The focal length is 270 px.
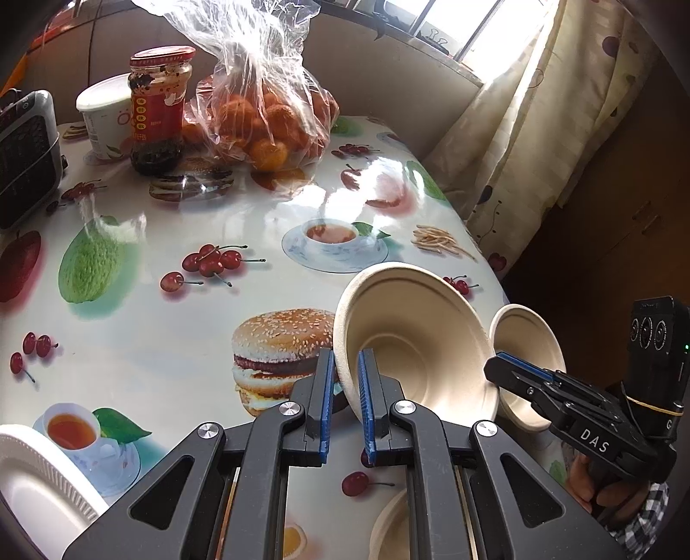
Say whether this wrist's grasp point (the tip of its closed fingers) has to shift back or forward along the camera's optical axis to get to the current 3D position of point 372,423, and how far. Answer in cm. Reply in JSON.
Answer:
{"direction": "back", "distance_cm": 5.7}

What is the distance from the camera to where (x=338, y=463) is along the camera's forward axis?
150mm

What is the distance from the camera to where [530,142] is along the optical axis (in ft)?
1.08

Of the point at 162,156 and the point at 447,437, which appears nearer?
the point at 447,437

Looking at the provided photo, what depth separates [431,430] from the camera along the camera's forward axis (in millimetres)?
66

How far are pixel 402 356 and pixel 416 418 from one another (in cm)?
11.7

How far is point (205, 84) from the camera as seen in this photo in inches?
9.02

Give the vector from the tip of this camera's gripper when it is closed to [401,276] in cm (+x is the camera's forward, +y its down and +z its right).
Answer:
(4.3, -4.3, 3.9)

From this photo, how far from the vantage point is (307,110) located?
25.5 centimetres

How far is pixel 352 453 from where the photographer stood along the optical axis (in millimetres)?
158

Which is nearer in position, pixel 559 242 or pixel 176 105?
pixel 176 105

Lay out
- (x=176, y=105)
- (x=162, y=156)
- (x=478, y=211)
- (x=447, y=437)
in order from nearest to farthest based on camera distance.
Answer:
(x=447, y=437) → (x=176, y=105) → (x=162, y=156) → (x=478, y=211)

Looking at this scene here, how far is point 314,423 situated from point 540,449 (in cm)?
31.5

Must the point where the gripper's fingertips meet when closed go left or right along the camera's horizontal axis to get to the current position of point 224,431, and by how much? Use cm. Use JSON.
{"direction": "left", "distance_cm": 3.6}

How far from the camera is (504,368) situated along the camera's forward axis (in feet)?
0.49

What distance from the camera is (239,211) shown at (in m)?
0.23

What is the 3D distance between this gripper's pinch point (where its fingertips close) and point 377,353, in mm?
56

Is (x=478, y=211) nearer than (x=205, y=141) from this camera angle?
No

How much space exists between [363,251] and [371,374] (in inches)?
6.92

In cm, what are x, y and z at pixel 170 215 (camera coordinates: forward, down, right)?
(19.5, -6.6, -15.6)

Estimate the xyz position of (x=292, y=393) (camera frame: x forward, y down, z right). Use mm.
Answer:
(90, 38, -18)

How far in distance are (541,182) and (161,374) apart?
0.59 meters

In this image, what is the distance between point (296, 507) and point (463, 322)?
6.84 inches

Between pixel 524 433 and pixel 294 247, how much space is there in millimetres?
314

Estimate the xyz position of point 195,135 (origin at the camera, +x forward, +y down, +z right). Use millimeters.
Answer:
(227, -172, -166)

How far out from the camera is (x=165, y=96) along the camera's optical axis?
0.15 m

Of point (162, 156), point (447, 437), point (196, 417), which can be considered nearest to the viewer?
point (447, 437)
